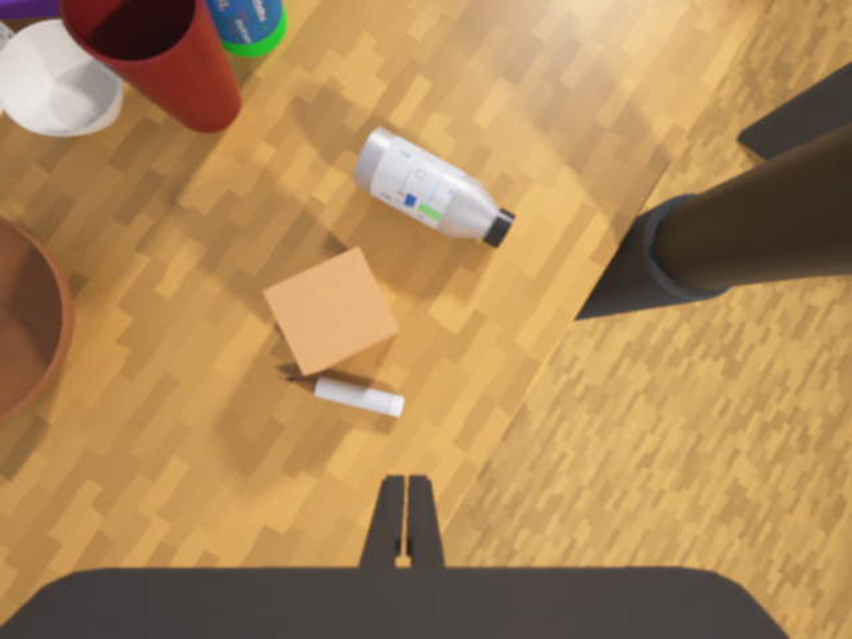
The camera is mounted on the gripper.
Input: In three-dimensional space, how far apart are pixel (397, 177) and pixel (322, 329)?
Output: 4.8 inches
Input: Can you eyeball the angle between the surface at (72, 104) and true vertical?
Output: 90 deg
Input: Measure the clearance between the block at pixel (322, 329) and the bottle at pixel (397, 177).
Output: 1.9 inches
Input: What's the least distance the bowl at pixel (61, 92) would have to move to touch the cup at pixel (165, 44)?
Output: 0.5 inches
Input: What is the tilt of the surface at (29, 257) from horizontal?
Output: 41 deg
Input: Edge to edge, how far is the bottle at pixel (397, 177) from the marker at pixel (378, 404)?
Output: 5.2 inches
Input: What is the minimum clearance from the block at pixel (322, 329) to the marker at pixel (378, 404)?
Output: 0.2 inches
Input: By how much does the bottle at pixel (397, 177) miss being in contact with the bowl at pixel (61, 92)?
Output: 7.0 inches
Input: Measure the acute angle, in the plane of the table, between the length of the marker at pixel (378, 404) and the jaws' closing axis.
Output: 14 deg
